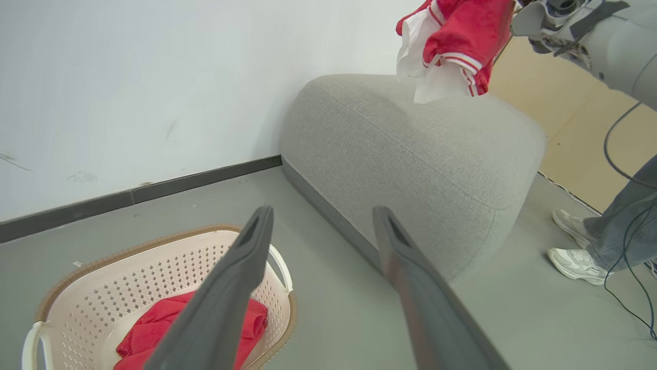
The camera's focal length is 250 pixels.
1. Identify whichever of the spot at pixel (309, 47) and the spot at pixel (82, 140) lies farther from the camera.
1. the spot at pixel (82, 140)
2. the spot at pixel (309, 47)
2
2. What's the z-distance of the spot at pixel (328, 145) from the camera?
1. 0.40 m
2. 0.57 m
2
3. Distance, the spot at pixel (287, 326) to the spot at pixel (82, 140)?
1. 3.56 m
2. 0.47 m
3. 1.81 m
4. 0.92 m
2
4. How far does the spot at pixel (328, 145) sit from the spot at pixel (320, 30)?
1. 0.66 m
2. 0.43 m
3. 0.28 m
3
